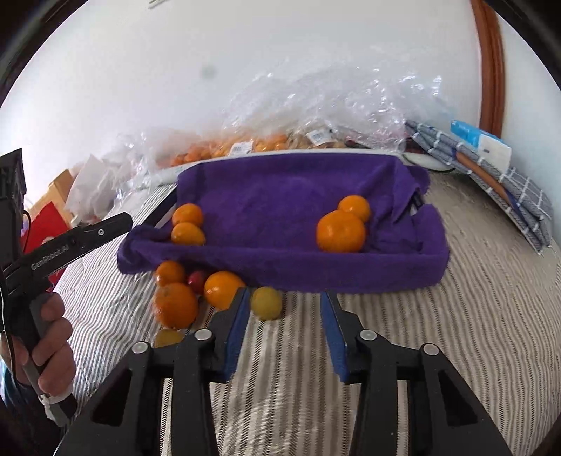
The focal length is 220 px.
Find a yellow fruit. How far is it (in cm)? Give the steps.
Location: (265, 298)
Opposite edges: (266, 286), (266, 320)
Size in the image = 320 - 286 = 34 px
Real size ~ 2.6 cm
Distance = focal length * real size / size in the image = 220 * 2.6 / 34 = 16.8 cm
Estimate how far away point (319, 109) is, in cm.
36.0
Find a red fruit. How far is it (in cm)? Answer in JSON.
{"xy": [195, 281], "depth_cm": 17.5}
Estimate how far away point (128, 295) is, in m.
0.194
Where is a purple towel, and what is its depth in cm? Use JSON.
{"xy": [263, 206], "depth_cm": 27.0}
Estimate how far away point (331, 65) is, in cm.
33.4
